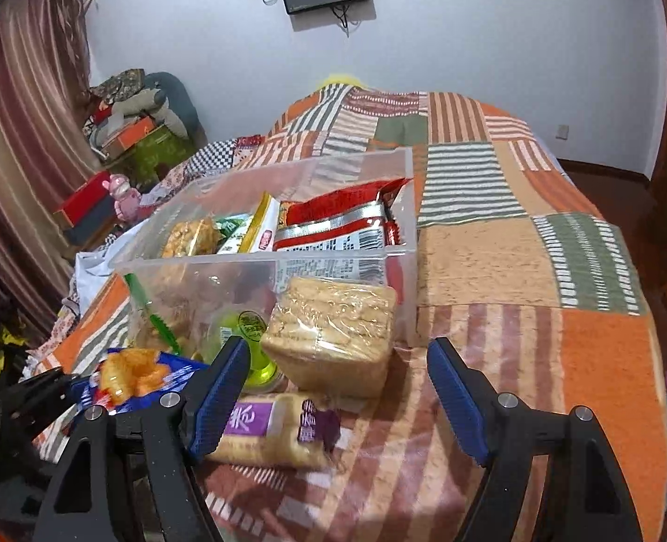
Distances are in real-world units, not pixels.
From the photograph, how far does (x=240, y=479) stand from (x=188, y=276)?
131 mm

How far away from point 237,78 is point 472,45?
125.9 cm

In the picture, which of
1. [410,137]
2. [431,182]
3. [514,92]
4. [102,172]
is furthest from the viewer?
[514,92]

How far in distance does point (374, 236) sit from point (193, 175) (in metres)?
1.030

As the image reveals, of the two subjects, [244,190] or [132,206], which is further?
[132,206]

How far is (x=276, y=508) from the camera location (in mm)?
108

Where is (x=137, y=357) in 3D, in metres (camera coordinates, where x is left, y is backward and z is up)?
(0.101, -0.120, -0.045)

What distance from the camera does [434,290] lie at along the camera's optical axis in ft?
0.655

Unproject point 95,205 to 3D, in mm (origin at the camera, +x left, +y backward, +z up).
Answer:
(955, -841, 262)

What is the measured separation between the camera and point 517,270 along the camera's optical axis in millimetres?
184

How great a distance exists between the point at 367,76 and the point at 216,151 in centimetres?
84.9

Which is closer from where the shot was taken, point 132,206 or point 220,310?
point 220,310

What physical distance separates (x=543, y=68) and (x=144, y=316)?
1.765 metres

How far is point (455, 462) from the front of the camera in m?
0.114

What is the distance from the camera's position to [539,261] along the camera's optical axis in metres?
0.182

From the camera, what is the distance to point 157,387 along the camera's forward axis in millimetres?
115

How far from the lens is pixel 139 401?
101mm

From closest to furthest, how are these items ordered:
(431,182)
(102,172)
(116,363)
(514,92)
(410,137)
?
(116,363)
(431,182)
(410,137)
(102,172)
(514,92)

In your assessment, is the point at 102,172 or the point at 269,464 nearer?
the point at 269,464

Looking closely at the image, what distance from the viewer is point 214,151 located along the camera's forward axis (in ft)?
3.151

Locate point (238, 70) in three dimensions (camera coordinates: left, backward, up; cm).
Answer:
(52.9, -125.7, 110.8)

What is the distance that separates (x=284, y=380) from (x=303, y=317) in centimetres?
7.5

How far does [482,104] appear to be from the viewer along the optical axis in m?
0.516
